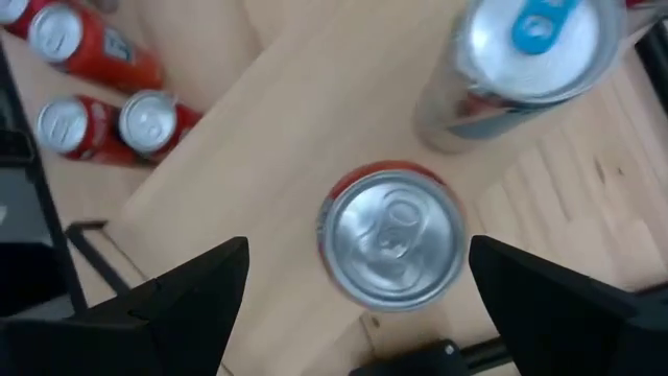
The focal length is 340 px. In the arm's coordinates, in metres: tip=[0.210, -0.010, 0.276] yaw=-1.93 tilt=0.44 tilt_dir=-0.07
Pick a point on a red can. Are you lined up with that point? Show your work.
Red can: pixel (391, 239)
Going straight down, the gripper lands at: (366, 241)
Gap right in the image ≈ 0.010 m
Gap up in the image ≈ 0.002 m
Image right, in the arm's axes = (cos(yaw), sin(yaw)) = (cos(-1.93), sin(-1.93)) = (-0.352, -0.936)
Image up, in the arm's axes = (-sin(yaw), cos(yaw)) = (0.936, -0.352)
Move = gap right × image right + gap up × image up = 0.010 × (-0.352, -0.936) + 0.002 × (0.936, -0.352) = (-0.002, -0.010) m
New position = tip + move = (0.210, -0.010) + (-0.002, -0.010) = (0.208, -0.020) m
Length of the move = √((-0.002)² + (-0.010)²) = 0.010 m
Lined up (within 0.02 m)? 0.010 < 0.02, so yes
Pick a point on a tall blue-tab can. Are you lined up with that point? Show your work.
Tall blue-tab can: pixel (527, 52)
Going straight down, the gripper lands at: (366, 241)
Gap right in the image ≈ 0.055 m
Gap up in the image ≈ 0.066 m
Image right, in the arm's axes = (cos(yaw), sin(yaw)) = (cos(-1.93), sin(-1.93)) = (-0.352, -0.936)
Image up, in the arm's axes = (-sin(yaw), cos(yaw)) = (0.936, -0.352)
Move = gap right × image right + gap up × image up = 0.055 × (-0.352, -0.936) + 0.066 × (0.936, -0.352) = (0.042, -0.075) m
New position = tip + move = (0.210, -0.010) + (0.042, -0.075) = (0.252, -0.085) m
Length of the move = √(0.042² + (-0.075)²) = 0.086 m
Lined up (within 0.02 m)? 0.086 ≥ 0.02, so no
